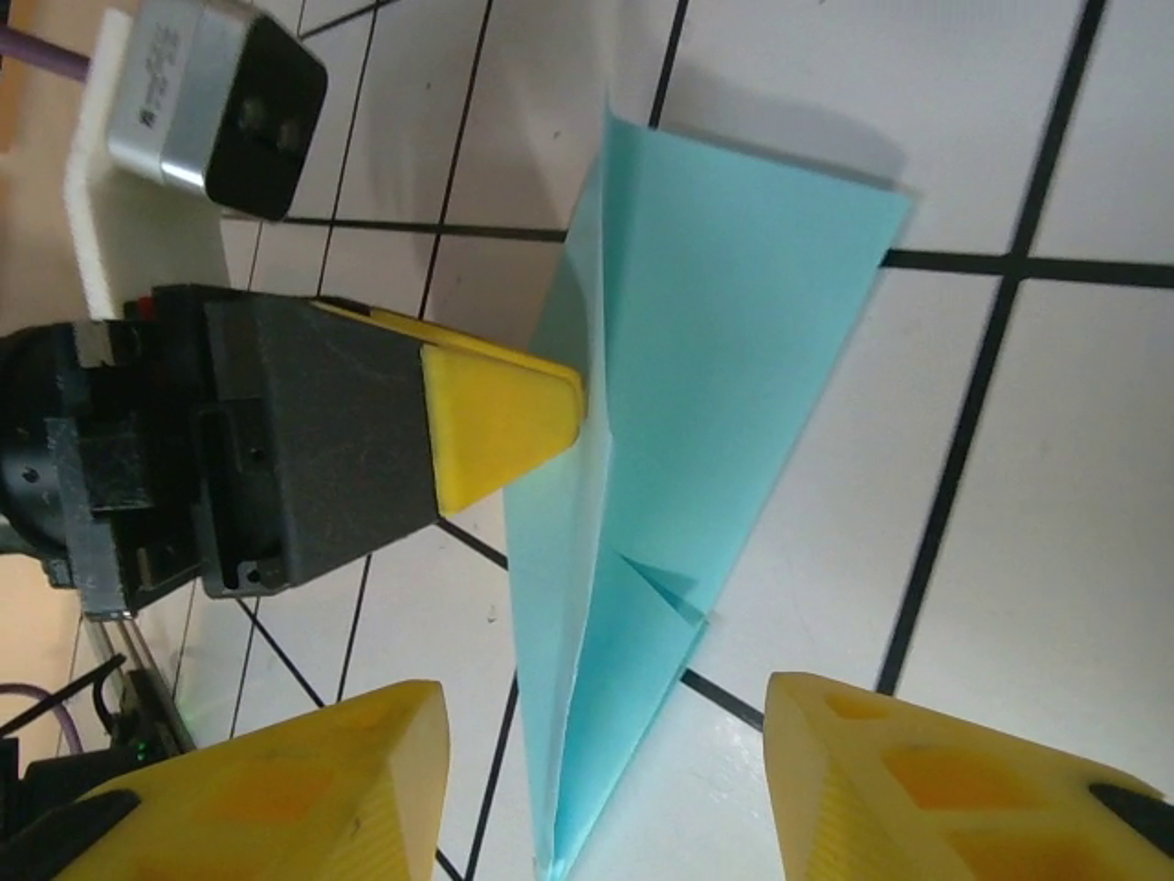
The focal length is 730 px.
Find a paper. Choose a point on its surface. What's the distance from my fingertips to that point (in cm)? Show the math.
Where the fingertips would meet: pixel (602, 715), depth ≈ 9.3 cm
Paper: pixel (719, 267), depth ≈ 17.4 cm
Forward = object depth − fingertip depth = 17.4 − 9.3 = 8.1 cm
Right of the fingertips ≈ 3.0 cm
Down from the fingertips ≈ -7.8 cm
Straight-line distance = √(forward² + right² + down²) = √(8.1² + 3.0² + (-7.8)²) = 11.6 cm
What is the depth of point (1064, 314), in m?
0.12
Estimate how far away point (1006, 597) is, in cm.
12.4
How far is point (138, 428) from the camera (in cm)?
13.6
